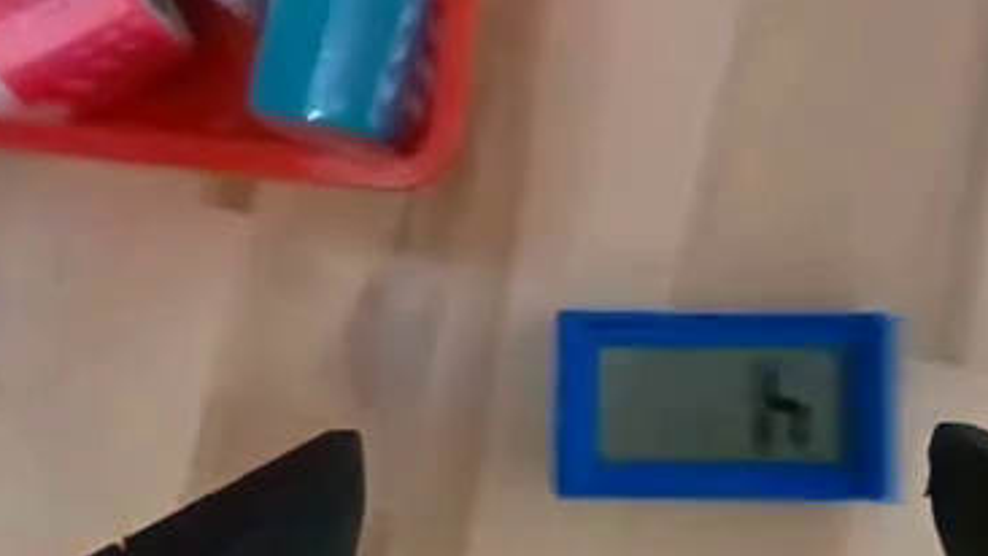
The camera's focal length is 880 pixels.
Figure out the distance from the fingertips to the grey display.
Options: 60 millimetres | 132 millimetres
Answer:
60 millimetres
